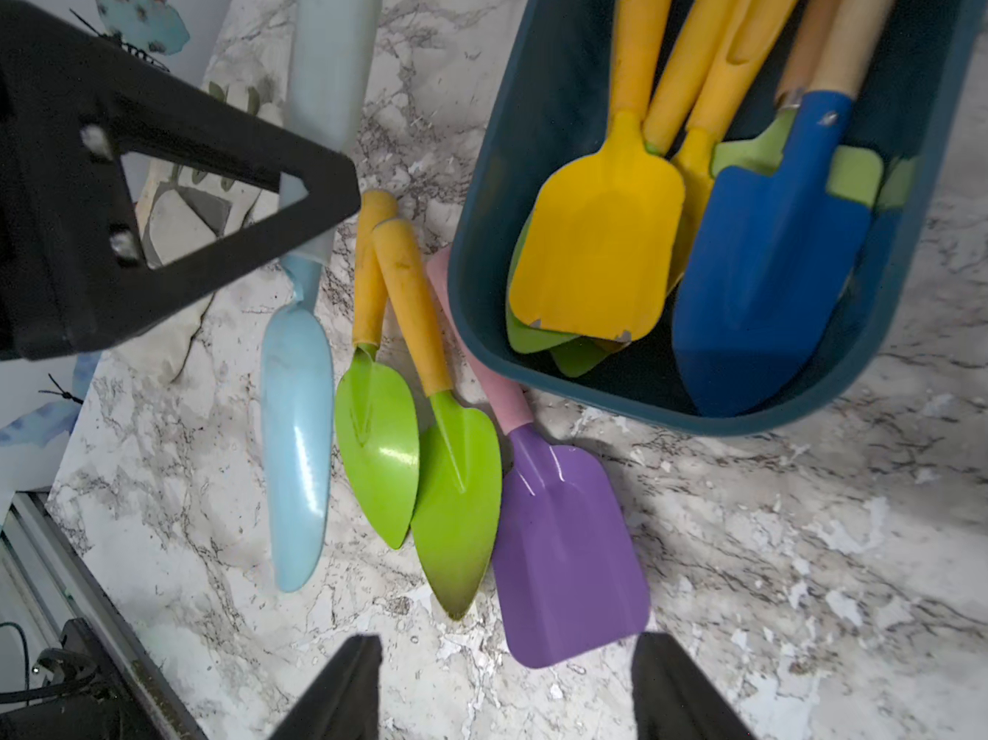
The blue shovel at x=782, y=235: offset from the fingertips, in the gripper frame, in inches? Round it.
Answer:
right: 4 in, up: 2 in, forward: 6 in
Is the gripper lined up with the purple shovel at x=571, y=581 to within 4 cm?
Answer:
nope
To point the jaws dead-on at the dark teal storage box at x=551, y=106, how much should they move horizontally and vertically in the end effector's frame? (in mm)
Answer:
right: 28 mm, up: 94 mm
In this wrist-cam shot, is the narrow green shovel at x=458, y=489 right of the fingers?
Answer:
nope
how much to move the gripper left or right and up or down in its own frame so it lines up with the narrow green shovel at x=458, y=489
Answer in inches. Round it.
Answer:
left: 1 in, down: 3 in
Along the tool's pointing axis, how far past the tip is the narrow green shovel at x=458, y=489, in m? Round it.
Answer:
about 0.16 m
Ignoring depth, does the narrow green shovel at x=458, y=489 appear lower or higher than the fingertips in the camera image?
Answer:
higher
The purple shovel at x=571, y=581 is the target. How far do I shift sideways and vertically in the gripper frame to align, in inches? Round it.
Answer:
right: 1 in, down: 4 in
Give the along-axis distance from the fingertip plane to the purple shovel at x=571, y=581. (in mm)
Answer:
about 105 mm
